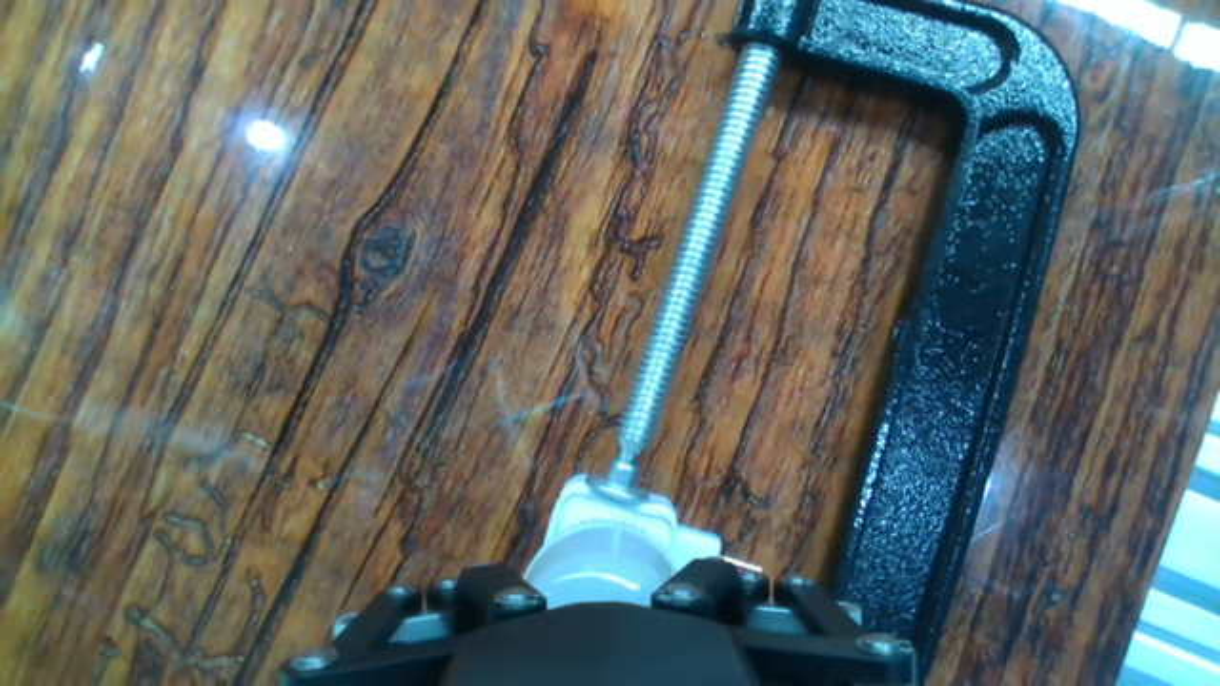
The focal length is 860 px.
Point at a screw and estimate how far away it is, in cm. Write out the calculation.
Location: (759, 56)
Endpoints: (621, 487), (764, 46)
Apparent span = sqrt((764 - 621)^2 + (487 - 46)^2) = 464 px
Actual span: about 17.2 cm
Depth = focal length * actual span / apparent span = 860 * 17.2 / 464 = 31.9 cm
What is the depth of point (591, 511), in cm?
30.0
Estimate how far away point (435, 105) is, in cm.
34.7
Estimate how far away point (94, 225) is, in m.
0.354
